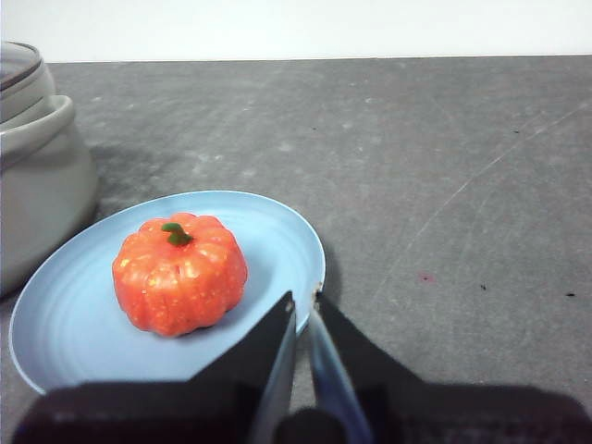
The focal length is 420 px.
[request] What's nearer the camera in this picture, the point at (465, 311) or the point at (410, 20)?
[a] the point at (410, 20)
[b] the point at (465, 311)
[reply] [b]
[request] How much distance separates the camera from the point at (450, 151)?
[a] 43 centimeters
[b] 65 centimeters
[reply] [a]
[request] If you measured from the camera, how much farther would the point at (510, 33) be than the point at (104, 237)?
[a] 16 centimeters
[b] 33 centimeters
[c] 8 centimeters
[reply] [b]
